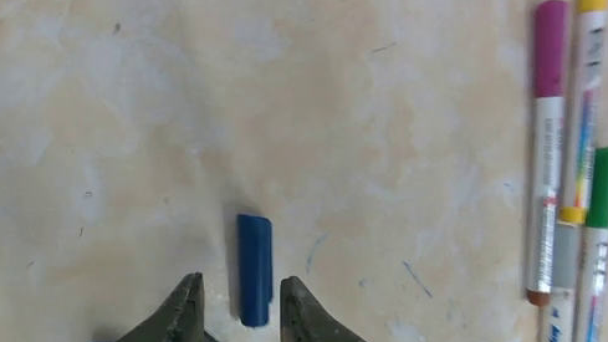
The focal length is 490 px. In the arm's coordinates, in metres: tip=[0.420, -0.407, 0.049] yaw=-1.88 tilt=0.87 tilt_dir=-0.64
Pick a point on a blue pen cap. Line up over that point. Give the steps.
Blue pen cap: pixel (255, 248)
Going straight down, the gripper lands at: (213, 273)
Gap right in the image ≈ 0.013 m
Gap up in the image ≈ 0.009 m
Image right, in the arm's axes = (cos(yaw), sin(yaw)) = (cos(-1.88), sin(-1.88)) = (-0.304, -0.953)
Image up, in the arm's axes = (-sin(yaw), cos(yaw)) = (0.953, -0.304)
Move = gap right × image right + gap up × image up = 0.013 × (-0.304, -0.953) + 0.009 × (0.953, -0.304) = (0.005, -0.015) m
Goal = tip + move = (0.420, -0.407) + (0.005, -0.015) = (0.425, -0.422) m
Length of the move = √(0.005² + (-0.015)²) = 0.016 m
Lined up before moving (within 0.02 m)? 0.016 < 0.02, so yes
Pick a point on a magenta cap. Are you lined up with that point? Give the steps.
Magenta cap: pixel (551, 14)
Going straight down, the gripper lands at: (213, 273)
Gap right in the image ≈ 0.154 m
Gap up in the image ≈ 0.108 m
Image right, in the arm's axes = (cos(yaw), sin(yaw)) = (cos(-1.88), sin(-1.88)) = (-0.304, -0.953)
Image up, in the arm's axes = (-sin(yaw), cos(yaw)) = (0.953, -0.304)
Move = gap right × image right + gap up × image up = 0.154 × (-0.304, -0.953) + 0.108 × (0.953, -0.304) = (0.056, -0.180) m
Goal = tip + move = (0.420, -0.407) + (0.056, -0.180) = (0.476, -0.587) m
Length of the move = √(0.056² + (-0.180)²) = 0.189 m
Lined up (within 0.02 m)? 0.189 ≥ 0.02, so no
